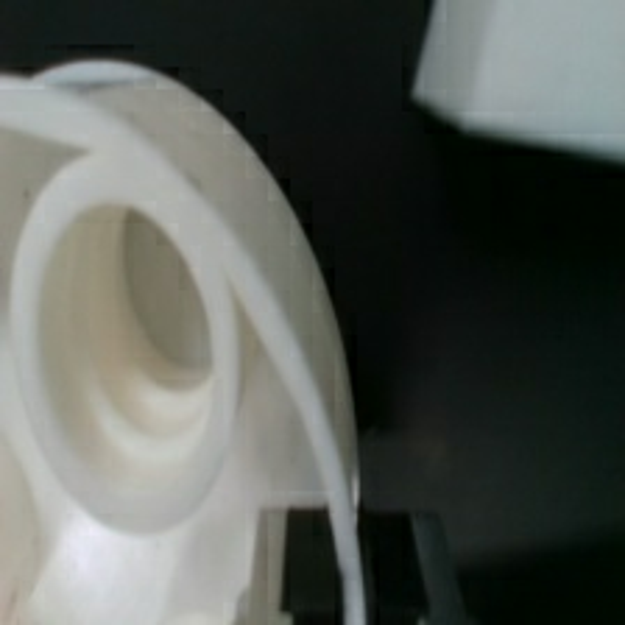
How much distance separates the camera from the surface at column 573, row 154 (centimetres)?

The depth is 8.7 cm.

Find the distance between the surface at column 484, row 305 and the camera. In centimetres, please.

It's about 9.2 cm away.

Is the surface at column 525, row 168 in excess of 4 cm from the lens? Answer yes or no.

yes

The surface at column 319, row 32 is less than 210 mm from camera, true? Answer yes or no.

yes

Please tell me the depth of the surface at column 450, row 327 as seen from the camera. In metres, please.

0.094 m or so.

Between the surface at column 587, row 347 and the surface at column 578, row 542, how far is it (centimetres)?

Estimated: 2.7 cm.

